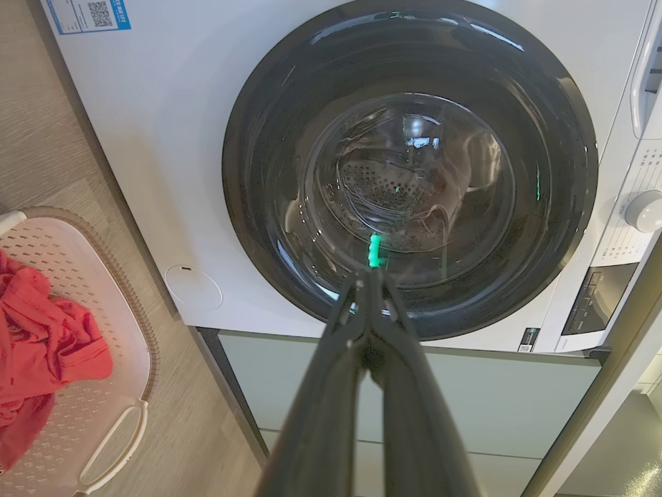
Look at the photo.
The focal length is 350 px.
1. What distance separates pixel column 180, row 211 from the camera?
23.2 inches.
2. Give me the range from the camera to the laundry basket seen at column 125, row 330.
19.5 inches.
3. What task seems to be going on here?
The gripper seems to be doing laundry, perhaps about to open the washing machine door.
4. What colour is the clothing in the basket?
Red
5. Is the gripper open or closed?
Closed, or nearly so
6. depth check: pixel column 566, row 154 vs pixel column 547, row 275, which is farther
Pixel column 547, row 275.
